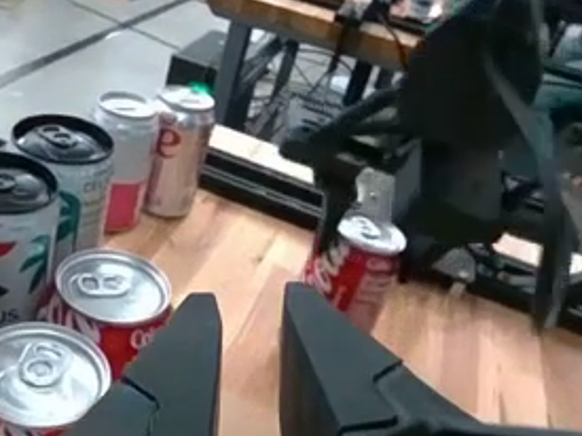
Looking at the spot at pixel x=43, y=24 and the spot at pixel x=316, y=261, the camera sits closer to the spot at pixel x=316, y=261.
distance from the spot at pixel x=346, y=225 to the spot at pixel x=316, y=261 is roughly 4.0 cm
Relative to the camera, the spot at pixel x=26, y=73 sits at a depth of 294.9 cm.
